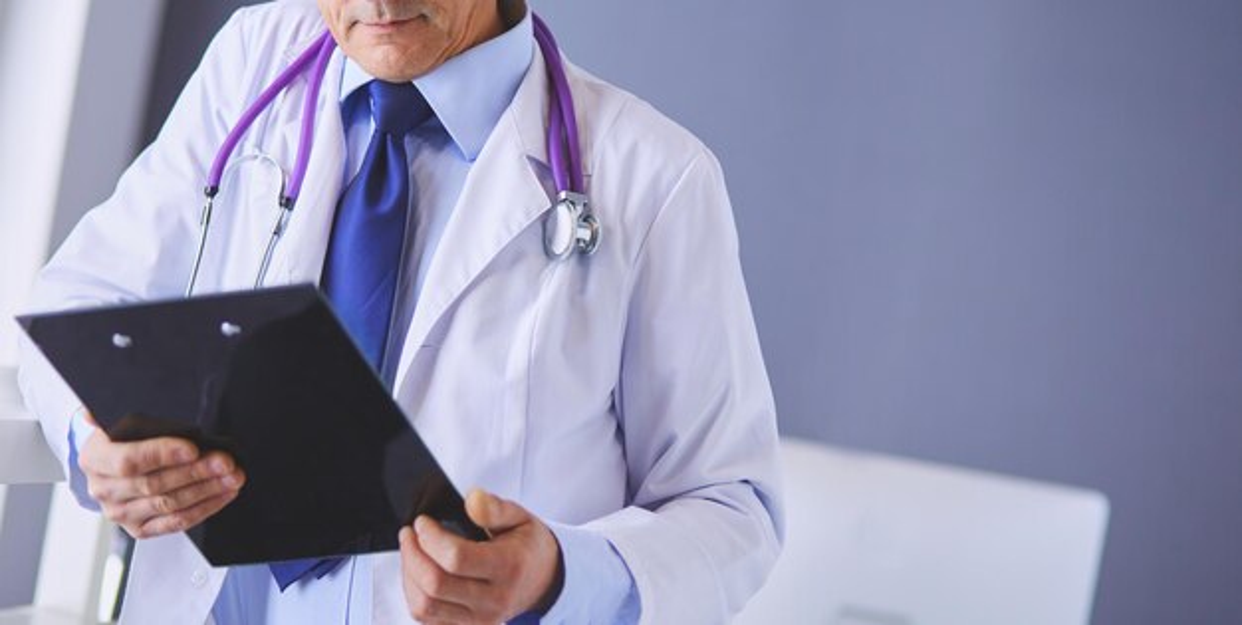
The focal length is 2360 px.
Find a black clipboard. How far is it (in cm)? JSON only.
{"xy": [260, 415], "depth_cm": 159.2}
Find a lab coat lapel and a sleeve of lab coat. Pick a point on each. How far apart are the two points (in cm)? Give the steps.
Lab coat lapel: at (485, 209), depth ≈ 190.4 cm
Sleeve of lab coat: at (137, 231), depth ≈ 196.0 cm
Gap in the image plane ≈ 29.3 cm
Depth gap = 196.0 - 190.4 = 5.6 cm
Straight-line distance = √(gap in the image plane² + depth gap²) = √(29.3² + 5.6²) = 29.8 cm
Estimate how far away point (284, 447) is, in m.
1.611
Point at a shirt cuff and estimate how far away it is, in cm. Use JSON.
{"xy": [76, 445], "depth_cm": 185.2}
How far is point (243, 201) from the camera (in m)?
1.967
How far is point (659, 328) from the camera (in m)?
1.909
